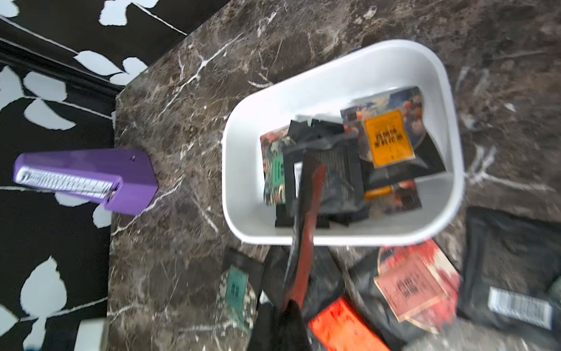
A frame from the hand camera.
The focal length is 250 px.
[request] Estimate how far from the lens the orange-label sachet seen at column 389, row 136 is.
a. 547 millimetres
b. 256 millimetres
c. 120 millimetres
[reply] b
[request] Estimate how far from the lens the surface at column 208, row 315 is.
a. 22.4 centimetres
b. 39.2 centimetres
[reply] b
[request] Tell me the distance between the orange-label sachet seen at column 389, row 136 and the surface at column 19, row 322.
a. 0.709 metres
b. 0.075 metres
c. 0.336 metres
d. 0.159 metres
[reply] a
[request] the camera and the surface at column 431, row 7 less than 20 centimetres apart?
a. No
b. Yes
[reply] a
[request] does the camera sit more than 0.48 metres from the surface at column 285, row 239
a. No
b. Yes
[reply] a
